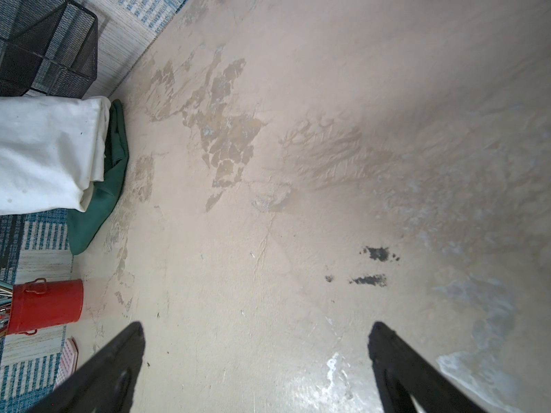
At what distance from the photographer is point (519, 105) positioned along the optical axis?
133mm

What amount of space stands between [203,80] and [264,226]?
224mm

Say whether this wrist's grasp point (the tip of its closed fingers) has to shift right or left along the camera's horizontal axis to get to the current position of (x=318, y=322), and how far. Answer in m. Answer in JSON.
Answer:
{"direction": "right", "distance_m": 0.041}

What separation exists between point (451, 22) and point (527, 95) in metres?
0.06

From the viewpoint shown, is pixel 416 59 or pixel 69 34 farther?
pixel 69 34

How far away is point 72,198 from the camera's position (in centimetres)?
39.3

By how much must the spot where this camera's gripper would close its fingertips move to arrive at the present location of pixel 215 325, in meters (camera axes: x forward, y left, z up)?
(0.148, 0.056, -0.069)

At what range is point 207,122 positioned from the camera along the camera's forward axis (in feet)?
0.97

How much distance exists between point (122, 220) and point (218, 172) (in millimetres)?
277

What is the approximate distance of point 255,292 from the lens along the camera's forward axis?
217mm

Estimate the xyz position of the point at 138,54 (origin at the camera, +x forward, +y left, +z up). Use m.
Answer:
(0.492, 0.307, 0.318)

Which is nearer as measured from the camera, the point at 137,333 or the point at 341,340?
the point at 137,333

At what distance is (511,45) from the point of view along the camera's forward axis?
138 millimetres

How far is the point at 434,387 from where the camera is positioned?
0.220ft

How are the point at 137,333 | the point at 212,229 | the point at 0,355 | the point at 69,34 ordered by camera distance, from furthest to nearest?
1. the point at 0,355
2. the point at 69,34
3. the point at 212,229
4. the point at 137,333

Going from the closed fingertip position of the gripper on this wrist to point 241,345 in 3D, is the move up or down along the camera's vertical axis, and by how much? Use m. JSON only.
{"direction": "down", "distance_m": 0.073}

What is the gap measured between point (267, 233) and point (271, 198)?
1.25 inches

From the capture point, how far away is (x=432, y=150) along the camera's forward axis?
153 mm

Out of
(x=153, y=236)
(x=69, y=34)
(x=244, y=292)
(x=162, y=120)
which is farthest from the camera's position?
(x=69, y=34)

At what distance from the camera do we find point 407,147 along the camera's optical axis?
0.528 feet

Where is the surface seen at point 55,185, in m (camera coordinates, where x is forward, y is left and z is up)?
(0.380, 0.391, 0.035)

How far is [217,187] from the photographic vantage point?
0.27 m

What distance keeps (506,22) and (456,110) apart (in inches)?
1.89

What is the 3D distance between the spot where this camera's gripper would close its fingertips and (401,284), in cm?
10.5

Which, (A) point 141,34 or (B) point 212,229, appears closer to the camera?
(B) point 212,229

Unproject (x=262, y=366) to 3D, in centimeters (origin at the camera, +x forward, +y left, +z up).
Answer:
(20.3, 1.2, -13.0)

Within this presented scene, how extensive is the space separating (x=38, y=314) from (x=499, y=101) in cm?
72.7
